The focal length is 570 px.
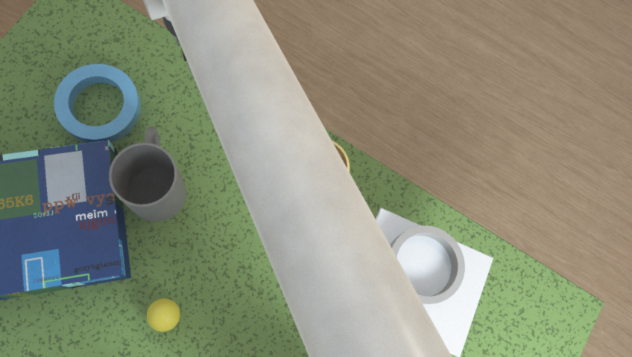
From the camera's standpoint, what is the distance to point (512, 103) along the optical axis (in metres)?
1.687

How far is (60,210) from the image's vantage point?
2.438ft

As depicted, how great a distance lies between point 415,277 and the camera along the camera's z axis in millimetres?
705

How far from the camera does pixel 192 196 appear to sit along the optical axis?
2.695 feet

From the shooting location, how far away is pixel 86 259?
0.732 meters

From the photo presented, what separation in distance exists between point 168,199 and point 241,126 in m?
0.403

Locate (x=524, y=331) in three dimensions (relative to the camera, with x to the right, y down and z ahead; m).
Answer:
(0.302, 0.222, 0.831)

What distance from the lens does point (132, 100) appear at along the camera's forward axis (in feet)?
2.690

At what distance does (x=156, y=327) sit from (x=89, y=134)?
285 mm

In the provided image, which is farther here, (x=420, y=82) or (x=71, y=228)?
(x=420, y=82)

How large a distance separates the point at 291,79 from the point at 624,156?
1.606 m

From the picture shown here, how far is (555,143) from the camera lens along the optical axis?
167.3 cm

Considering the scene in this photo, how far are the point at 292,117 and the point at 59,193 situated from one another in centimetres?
51.6

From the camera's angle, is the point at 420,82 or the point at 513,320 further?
the point at 420,82

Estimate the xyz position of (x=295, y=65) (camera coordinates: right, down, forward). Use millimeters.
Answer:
(-59, -325, 1637)

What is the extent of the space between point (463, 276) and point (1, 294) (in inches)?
22.38

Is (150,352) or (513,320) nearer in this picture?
(150,352)

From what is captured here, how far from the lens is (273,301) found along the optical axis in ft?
2.624

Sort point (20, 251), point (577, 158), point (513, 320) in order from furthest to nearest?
point (577, 158), point (513, 320), point (20, 251)

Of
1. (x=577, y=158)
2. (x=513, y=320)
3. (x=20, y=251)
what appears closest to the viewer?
(x=20, y=251)

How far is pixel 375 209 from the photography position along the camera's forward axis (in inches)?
33.40

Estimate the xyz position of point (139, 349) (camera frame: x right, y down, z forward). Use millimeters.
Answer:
(-236, 229, 765)

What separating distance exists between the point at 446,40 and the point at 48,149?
1.266 m
